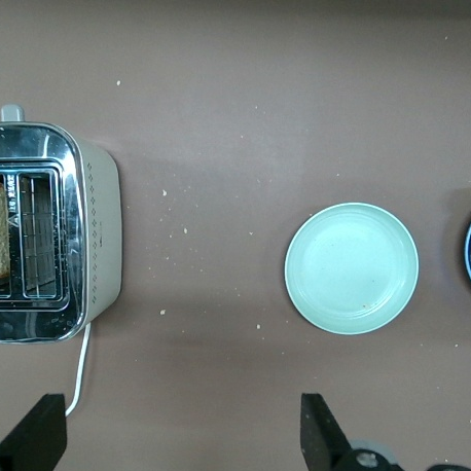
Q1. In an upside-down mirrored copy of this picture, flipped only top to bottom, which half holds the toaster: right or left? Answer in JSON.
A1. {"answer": "left"}

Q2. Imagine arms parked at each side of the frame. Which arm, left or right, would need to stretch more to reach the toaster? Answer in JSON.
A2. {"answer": "right"}

